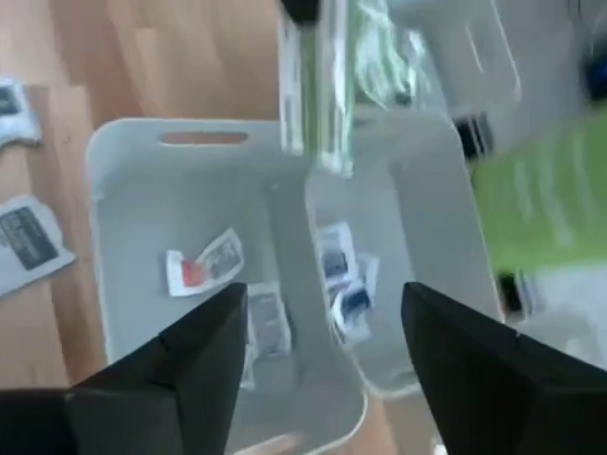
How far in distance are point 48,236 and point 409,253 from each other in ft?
0.959

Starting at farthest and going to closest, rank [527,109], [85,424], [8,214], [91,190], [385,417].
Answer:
[527,109] → [385,417] → [8,214] → [91,190] → [85,424]

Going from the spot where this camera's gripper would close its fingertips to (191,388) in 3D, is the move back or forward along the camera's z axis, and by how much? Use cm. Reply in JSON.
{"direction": "back", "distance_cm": 4.7}

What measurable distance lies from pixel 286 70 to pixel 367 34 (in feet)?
0.703

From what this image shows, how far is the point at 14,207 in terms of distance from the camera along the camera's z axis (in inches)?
9.56

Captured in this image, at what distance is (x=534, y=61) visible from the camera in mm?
2268

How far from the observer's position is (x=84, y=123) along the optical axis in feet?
0.905

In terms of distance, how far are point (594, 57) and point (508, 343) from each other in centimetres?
315.2

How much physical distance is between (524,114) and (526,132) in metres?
0.099

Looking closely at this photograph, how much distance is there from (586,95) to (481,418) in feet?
9.888

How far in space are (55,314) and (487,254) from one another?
30.6 cm

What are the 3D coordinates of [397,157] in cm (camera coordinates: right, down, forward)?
(8.7, -6.5, 38.1)

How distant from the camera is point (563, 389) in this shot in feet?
0.180

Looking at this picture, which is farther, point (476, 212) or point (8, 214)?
point (476, 212)

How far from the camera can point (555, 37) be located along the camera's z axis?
2.436m

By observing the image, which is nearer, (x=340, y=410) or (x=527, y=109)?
(x=340, y=410)

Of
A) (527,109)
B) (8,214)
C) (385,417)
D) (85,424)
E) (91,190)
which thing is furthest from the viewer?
(527,109)

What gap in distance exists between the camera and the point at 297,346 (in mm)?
303

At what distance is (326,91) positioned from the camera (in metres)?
0.185

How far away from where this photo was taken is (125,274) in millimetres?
265

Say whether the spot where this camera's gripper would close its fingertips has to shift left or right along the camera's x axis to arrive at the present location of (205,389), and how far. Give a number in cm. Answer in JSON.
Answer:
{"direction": "left", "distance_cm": 2.4}

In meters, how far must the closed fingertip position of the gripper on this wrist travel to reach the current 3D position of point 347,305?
0.220

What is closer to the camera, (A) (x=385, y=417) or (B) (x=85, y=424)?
(B) (x=85, y=424)

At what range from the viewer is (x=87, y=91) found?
28.1 centimetres

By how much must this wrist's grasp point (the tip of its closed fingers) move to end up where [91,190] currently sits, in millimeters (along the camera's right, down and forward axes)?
(-111, -37, 87)

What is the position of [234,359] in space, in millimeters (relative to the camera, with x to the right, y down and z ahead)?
(-15, 29, 88)

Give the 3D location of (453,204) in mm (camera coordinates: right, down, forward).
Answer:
(125, -19, 344)
